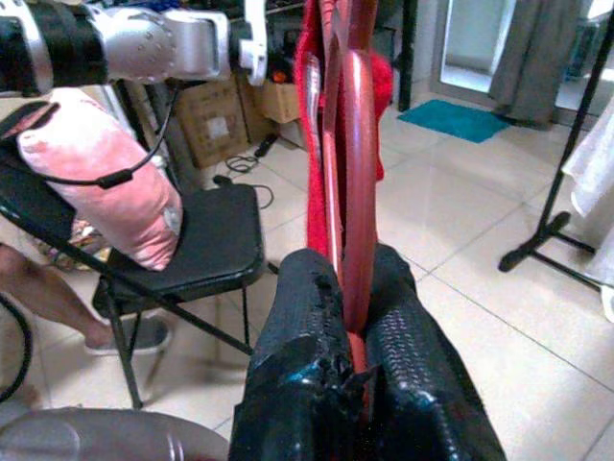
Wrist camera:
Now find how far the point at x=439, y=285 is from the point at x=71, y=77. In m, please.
Estimated: 1.053 m.
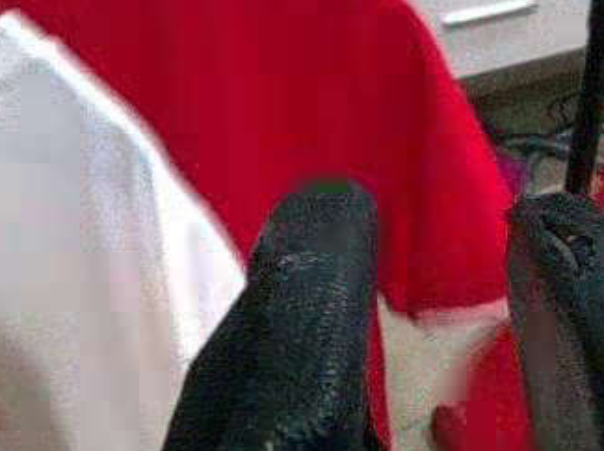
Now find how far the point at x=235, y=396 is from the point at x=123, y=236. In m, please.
Estimated: 0.260 m.
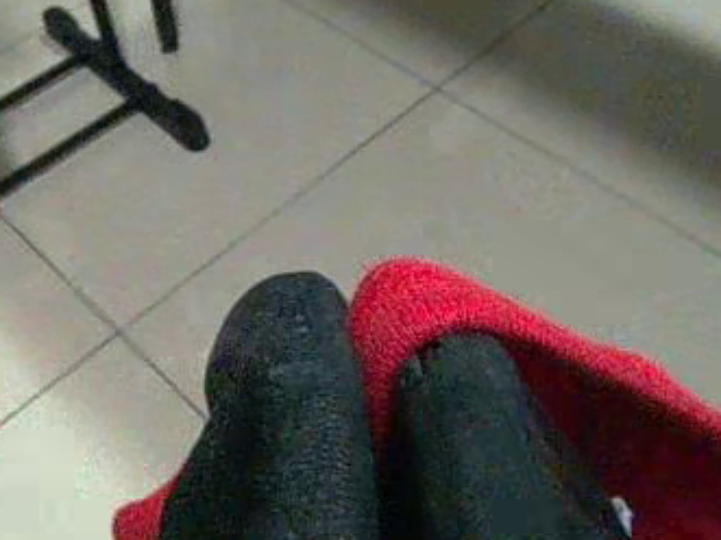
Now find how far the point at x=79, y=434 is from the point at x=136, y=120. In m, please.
Estimated: 0.441 m.
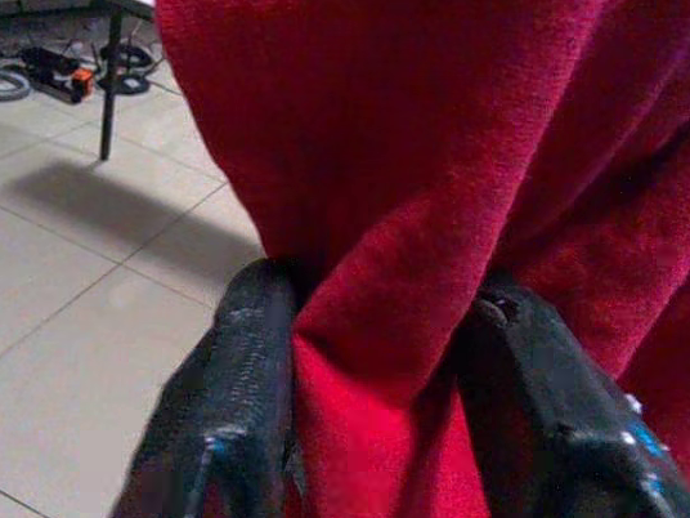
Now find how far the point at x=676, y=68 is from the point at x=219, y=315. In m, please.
Estimated: 0.071 m.
